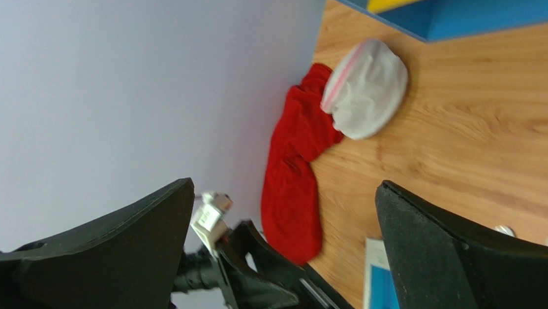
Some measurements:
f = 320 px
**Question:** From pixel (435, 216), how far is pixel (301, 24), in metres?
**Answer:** 0.858 m

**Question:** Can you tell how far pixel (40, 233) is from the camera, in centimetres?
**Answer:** 71.5 cm

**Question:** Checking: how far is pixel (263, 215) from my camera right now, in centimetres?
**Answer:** 88.5 cm

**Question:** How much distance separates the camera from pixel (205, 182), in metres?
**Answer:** 0.851 m

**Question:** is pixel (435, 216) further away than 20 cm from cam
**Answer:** no

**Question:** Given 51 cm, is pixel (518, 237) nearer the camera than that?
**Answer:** yes

